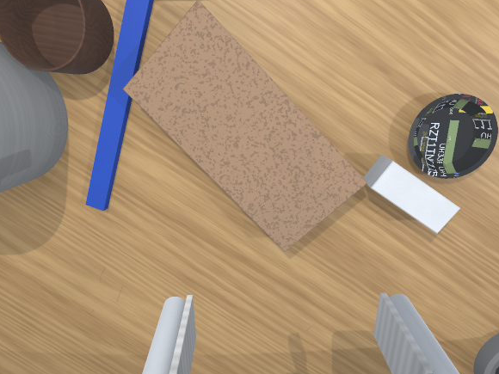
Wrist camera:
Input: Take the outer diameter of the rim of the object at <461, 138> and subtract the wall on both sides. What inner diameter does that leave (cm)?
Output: Approx. 5.8 cm.
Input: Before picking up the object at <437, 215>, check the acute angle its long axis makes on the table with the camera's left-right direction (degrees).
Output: Approx. 34°.
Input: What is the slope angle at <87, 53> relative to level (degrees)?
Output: Approx. 90°.
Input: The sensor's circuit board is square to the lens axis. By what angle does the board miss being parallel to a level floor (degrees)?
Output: Approx. 15°.
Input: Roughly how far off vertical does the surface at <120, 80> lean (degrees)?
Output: Approx. 90°.
